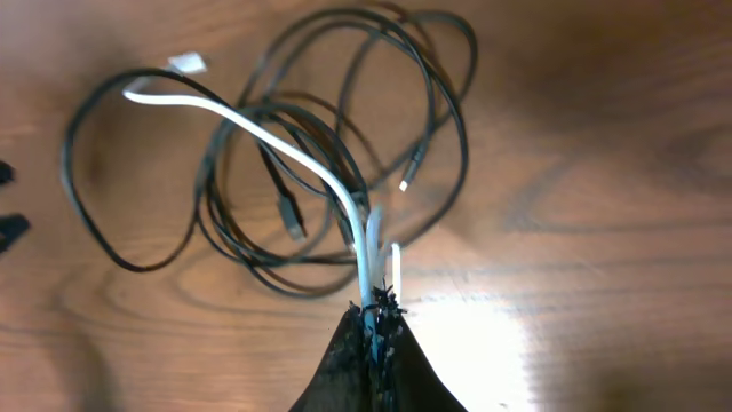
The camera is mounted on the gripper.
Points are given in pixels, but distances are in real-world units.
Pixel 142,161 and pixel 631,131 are forty-three centimetres apart.
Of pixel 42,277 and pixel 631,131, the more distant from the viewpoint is pixel 42,277.
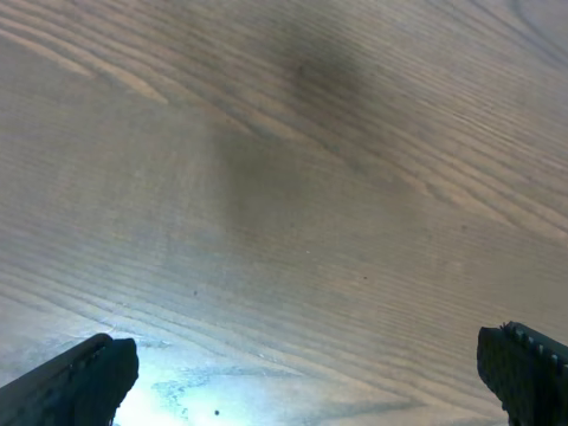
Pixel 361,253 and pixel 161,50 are twenty-four centimetres apart.
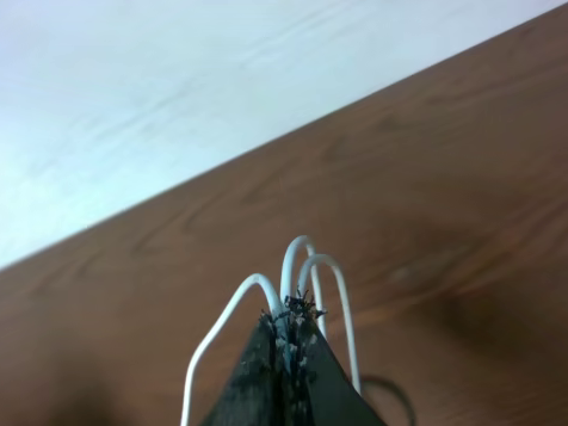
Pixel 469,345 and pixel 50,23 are fifty-eight centimetres apart.
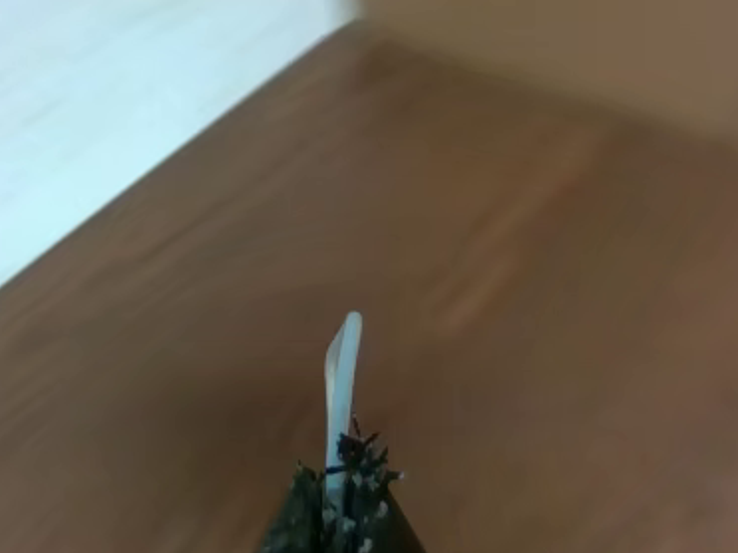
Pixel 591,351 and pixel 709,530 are twelve centimetres apart.
